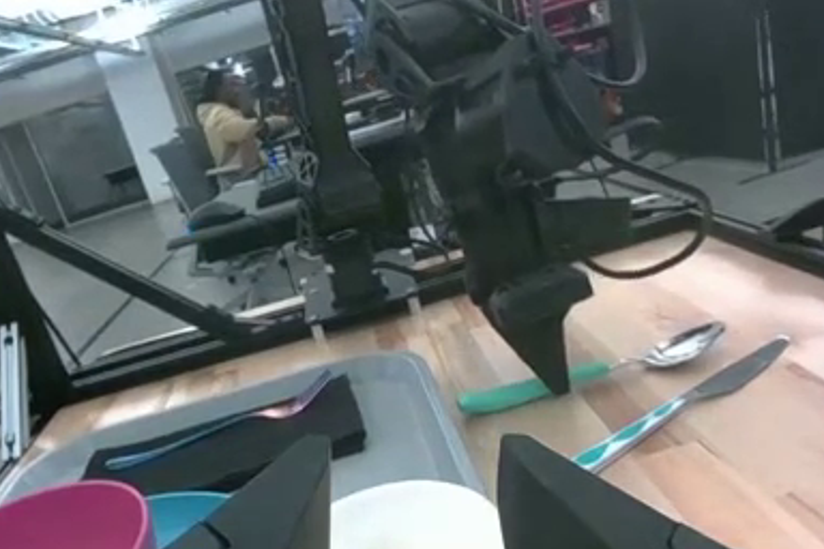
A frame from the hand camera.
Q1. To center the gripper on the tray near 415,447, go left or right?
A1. right

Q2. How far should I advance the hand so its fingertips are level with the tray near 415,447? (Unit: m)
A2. about 0.336 m

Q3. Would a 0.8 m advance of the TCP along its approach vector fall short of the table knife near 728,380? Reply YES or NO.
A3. NO

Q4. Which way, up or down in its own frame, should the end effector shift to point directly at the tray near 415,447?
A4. down

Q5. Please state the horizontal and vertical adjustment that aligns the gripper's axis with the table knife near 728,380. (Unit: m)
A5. 0.242 m to the right, 0.131 m down

